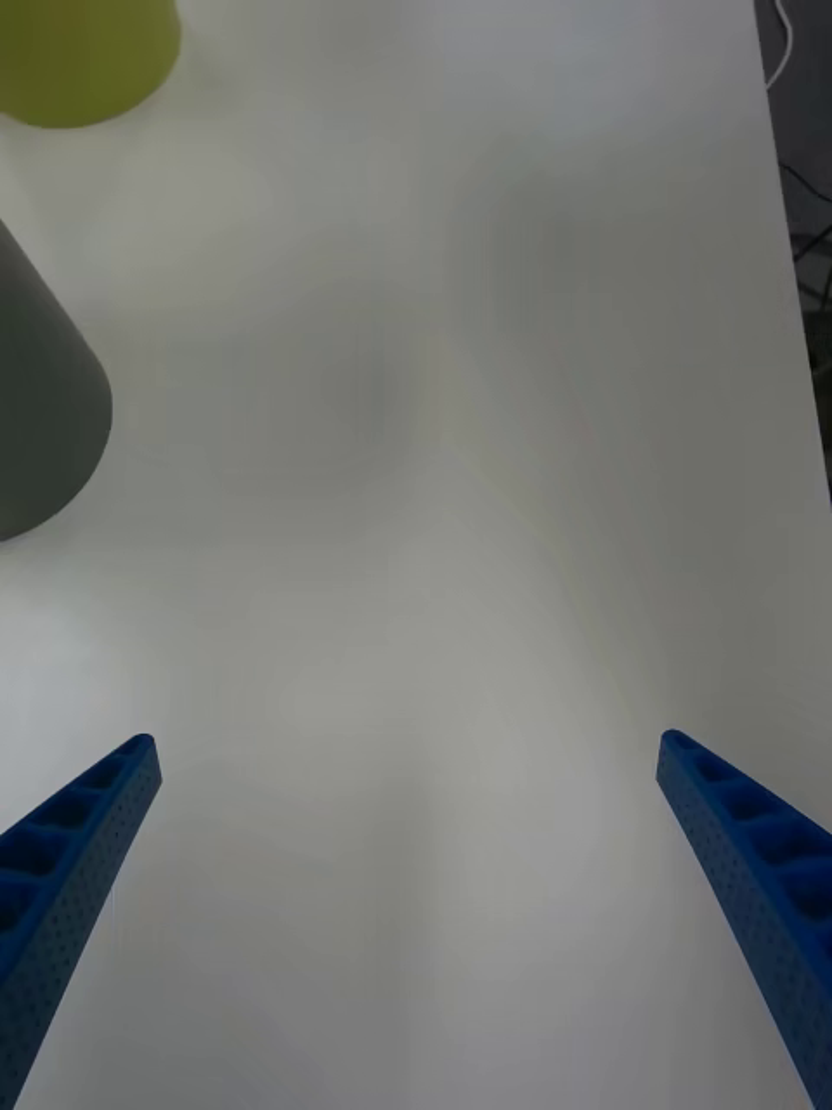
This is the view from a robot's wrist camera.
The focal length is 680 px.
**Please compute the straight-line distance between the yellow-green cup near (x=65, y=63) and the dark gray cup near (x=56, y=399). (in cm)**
About 26.3 cm.

